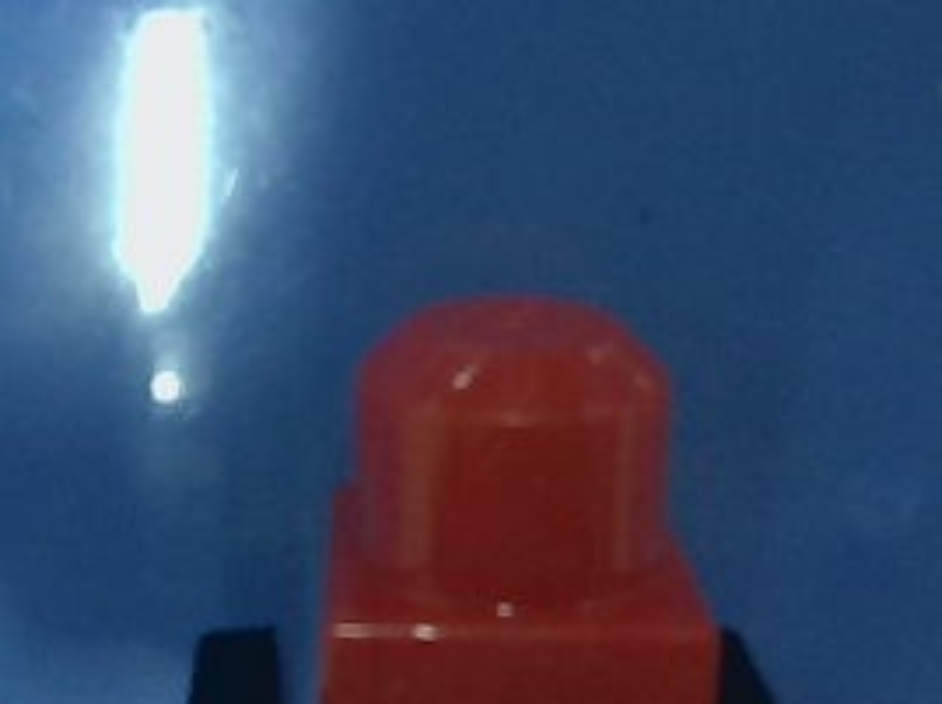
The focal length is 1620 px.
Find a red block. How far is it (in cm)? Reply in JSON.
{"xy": [523, 649], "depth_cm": 12.8}
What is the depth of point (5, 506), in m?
0.157
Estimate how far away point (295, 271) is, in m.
0.153
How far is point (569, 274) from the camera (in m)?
0.152
